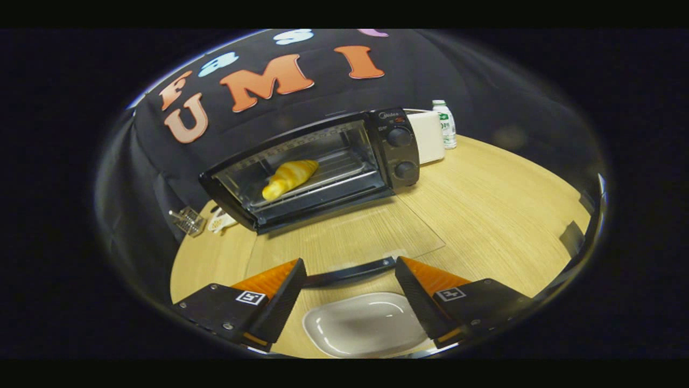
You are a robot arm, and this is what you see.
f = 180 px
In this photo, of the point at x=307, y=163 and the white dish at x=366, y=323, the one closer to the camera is the white dish at x=366, y=323.
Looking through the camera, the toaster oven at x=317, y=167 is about 390mm away.
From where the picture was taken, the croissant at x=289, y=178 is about 320mm away.
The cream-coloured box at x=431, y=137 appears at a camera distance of 366mm.
